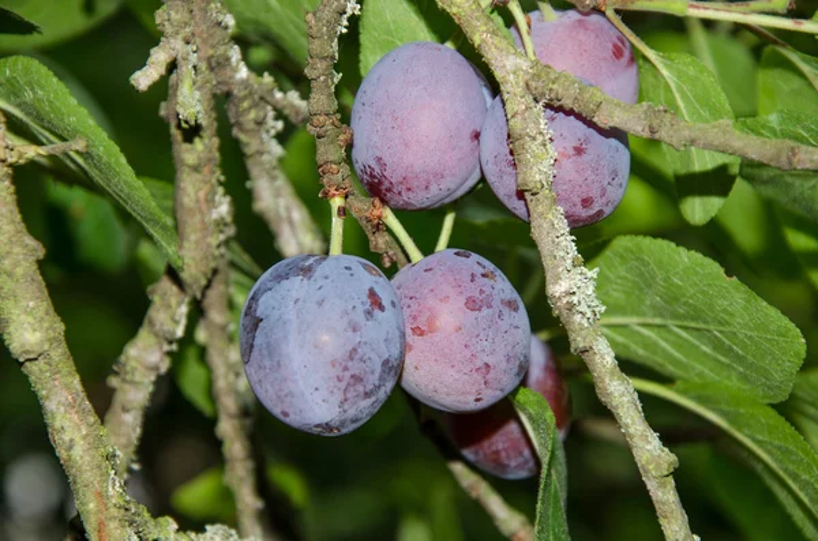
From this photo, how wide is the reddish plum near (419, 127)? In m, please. roughly 0.035 meters
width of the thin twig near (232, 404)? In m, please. That'd be about 0.010 meters.
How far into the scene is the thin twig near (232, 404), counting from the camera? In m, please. The thin twig near (232, 404) sits about 0.391 meters away.
